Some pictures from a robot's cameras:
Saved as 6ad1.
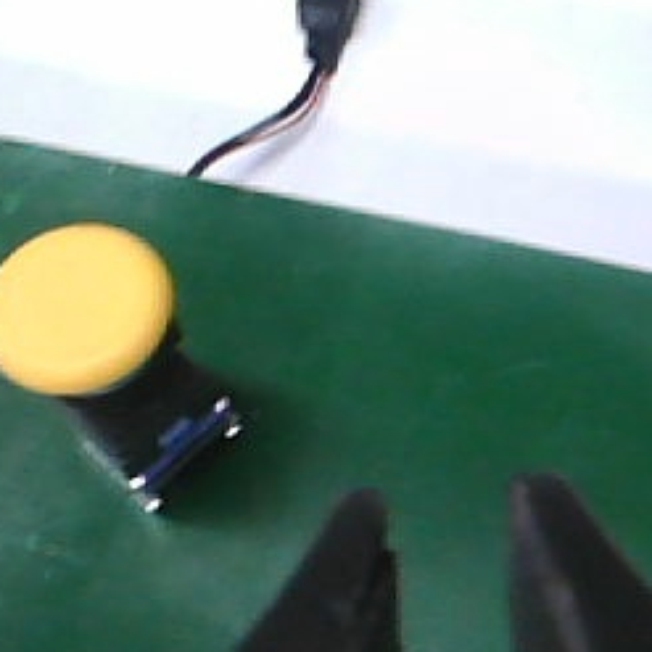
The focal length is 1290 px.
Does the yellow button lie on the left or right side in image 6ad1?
left
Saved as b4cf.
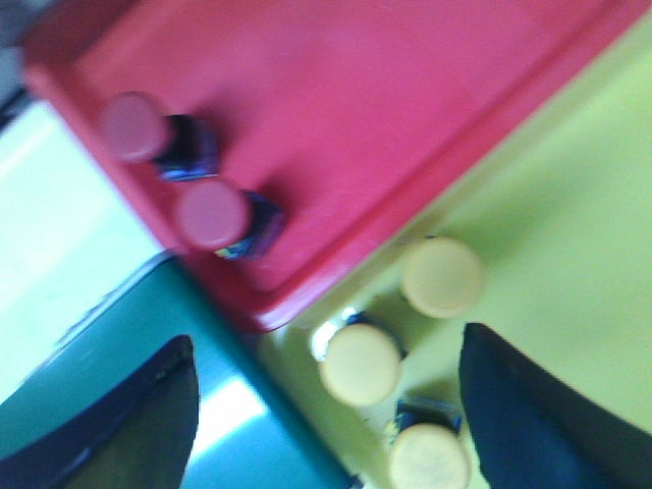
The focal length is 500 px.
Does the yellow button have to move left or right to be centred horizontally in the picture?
left
